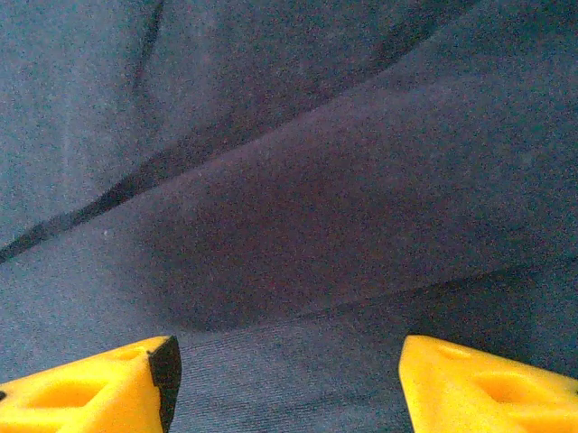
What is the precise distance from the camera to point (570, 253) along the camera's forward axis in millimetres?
78

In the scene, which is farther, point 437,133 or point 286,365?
point 286,365

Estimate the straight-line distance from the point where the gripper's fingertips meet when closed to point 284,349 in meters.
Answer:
0.01

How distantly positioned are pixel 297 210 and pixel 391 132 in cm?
3.0

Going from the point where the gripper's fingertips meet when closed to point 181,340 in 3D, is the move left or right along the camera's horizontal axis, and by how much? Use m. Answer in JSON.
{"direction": "left", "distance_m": 0.035}

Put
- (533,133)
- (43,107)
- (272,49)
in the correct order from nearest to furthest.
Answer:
(533,133) < (272,49) < (43,107)

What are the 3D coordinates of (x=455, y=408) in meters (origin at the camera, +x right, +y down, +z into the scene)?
(0.031, 0.035, 0.065)

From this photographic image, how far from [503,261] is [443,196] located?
20 mm

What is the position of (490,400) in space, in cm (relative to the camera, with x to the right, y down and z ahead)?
(3.5, 3.1, 6.0)

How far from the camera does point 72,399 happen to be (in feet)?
0.24

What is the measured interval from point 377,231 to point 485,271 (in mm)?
27

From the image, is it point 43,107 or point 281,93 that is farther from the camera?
point 43,107

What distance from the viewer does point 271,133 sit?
0.318ft

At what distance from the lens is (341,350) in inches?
3.86

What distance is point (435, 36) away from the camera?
0.276 feet

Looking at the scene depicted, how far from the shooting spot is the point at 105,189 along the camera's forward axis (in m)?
0.12

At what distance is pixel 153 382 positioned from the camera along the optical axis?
7.8cm

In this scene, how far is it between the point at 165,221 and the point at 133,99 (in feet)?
0.13

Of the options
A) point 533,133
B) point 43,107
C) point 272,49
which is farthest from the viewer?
point 43,107

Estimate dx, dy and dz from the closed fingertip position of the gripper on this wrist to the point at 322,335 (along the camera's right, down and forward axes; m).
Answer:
(0.009, -0.003, 0.006)

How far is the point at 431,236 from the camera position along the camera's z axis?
8.5cm

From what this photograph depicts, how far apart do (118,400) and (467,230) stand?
3.17 inches

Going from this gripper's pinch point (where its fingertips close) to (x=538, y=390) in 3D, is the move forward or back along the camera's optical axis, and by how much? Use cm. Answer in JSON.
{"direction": "back", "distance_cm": 2.8}

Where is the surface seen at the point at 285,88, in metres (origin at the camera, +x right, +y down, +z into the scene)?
(-0.001, -0.037, 0.099)

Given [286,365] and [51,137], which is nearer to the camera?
[286,365]

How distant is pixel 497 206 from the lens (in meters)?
0.08

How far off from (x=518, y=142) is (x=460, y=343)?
0.05 meters
